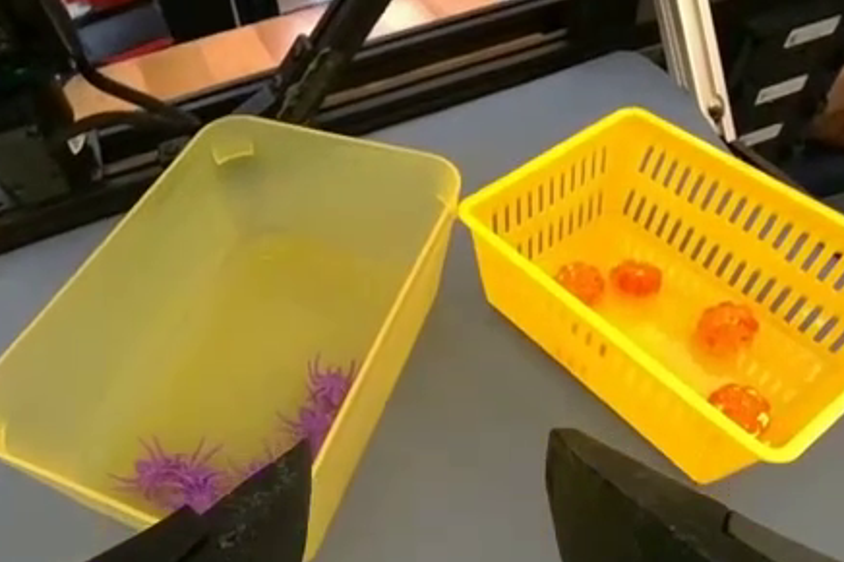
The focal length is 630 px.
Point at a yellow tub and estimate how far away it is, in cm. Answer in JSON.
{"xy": [221, 311], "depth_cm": 31.2}
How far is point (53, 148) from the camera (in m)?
0.329
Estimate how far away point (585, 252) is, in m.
0.315
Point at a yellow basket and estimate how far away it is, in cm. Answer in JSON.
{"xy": [723, 289], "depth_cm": 29.1}
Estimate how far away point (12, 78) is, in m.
0.296
